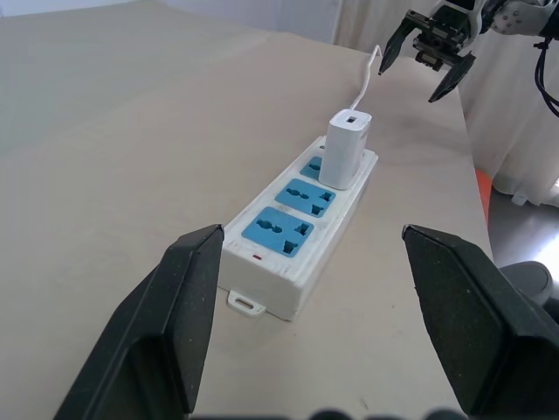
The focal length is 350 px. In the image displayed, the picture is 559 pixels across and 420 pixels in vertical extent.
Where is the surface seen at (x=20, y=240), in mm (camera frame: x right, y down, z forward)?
(-158, 18, 209)

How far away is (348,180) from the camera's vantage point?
242mm

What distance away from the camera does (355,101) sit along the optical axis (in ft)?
1.56

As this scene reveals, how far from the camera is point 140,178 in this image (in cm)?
27.5

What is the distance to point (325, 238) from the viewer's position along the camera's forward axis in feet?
0.66

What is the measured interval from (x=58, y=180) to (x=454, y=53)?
0.40 m

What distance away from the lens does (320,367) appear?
17.5 centimetres

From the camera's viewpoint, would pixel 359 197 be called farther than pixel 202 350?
Yes

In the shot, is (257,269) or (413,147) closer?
(257,269)

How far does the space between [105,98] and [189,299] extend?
39.0 cm

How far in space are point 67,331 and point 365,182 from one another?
215 mm

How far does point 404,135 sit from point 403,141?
1.9 cm

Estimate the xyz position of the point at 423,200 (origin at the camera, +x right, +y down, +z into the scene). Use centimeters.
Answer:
(13.1, -1.0, 31.3)

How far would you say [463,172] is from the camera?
1.206 ft

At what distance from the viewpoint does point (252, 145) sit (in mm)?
345

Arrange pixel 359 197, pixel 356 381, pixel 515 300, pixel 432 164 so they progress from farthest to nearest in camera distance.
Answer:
pixel 432 164 → pixel 359 197 → pixel 356 381 → pixel 515 300

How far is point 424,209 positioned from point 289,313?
175 millimetres

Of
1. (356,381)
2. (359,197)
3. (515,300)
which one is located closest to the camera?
(515,300)

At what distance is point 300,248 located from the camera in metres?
0.19

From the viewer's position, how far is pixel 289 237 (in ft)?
0.65

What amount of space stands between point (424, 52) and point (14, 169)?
40.5 centimetres

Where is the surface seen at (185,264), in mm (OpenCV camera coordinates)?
(-20, 11, 73)
